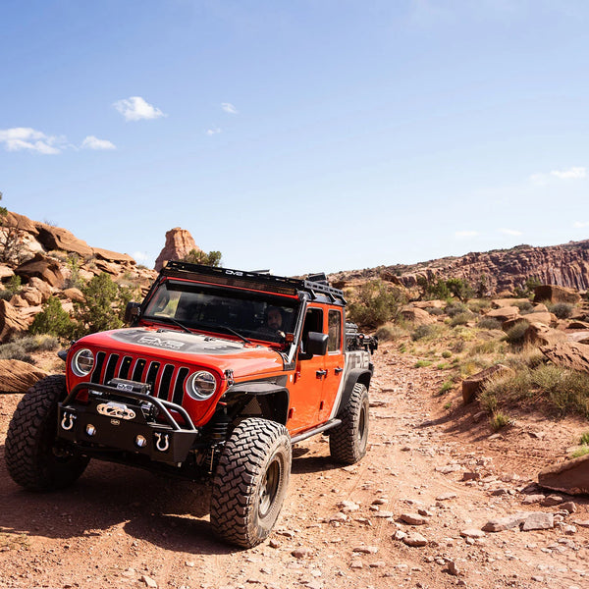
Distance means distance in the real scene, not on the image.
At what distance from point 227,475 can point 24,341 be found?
12993 mm

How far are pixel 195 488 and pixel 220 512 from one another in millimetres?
1831

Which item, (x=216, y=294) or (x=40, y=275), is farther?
(x=40, y=275)

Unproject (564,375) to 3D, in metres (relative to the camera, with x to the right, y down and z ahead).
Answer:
(4.85, 1.45, 9.76)

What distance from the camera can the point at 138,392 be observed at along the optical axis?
4527 millimetres

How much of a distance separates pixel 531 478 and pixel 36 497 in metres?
5.90

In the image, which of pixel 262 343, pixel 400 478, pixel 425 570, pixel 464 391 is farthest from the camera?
pixel 464 391

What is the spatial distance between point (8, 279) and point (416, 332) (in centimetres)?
1862

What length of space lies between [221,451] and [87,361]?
1.47 meters

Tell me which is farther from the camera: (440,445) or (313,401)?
(440,445)

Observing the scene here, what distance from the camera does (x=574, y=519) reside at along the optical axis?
5.51m

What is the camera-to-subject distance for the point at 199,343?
206 inches

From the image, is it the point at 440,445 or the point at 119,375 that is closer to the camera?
the point at 119,375

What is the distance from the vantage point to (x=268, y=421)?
4.96 metres

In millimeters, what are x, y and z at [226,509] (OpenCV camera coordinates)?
(-547, 1728, 4367)

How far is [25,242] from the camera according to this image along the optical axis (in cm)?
3192

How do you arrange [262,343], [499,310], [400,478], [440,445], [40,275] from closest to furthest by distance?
1. [262,343]
2. [400,478]
3. [440,445]
4. [40,275]
5. [499,310]

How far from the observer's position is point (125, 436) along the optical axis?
4.39 meters

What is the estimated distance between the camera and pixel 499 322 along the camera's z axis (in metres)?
26.4

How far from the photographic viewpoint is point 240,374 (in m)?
4.79

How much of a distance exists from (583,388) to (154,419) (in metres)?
7.71

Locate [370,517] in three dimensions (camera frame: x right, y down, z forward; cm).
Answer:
(80, 234, 570)

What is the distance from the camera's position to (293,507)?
19.4ft
